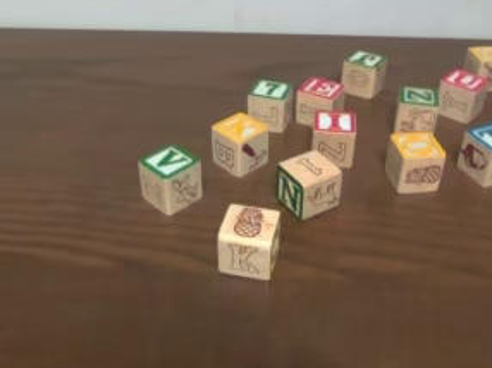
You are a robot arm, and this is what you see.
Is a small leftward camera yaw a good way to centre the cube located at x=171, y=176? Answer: yes
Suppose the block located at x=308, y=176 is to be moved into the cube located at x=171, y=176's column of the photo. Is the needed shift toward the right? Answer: no
